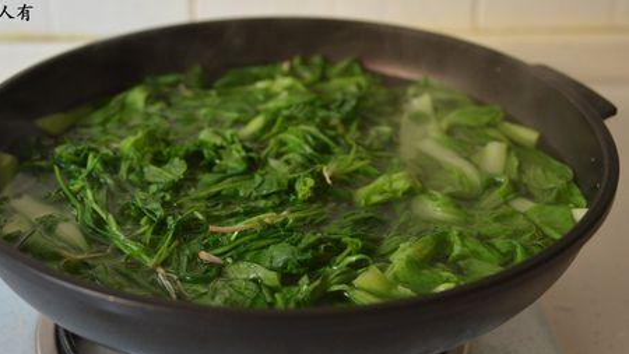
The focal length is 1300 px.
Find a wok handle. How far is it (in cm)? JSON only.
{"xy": [576, 90], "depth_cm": 73.2}
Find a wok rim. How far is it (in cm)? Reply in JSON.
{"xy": [299, 314], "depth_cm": 54.2}
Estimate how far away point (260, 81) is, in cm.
84.1
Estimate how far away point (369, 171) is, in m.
0.730
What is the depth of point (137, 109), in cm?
80.3
